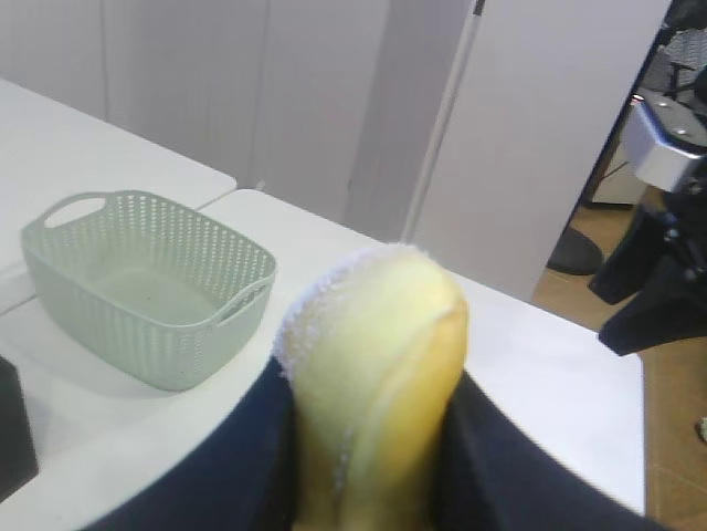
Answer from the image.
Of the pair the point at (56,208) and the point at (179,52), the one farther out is the point at (179,52).
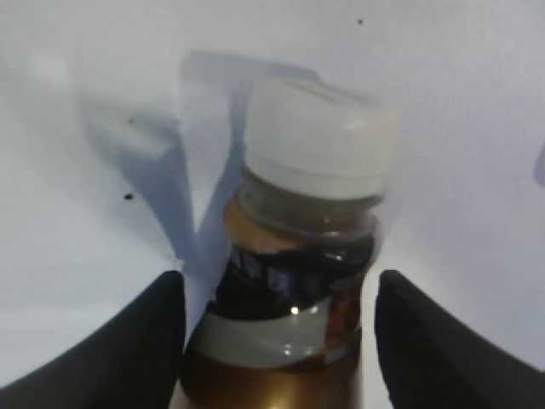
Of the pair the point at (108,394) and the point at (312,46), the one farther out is the point at (312,46).
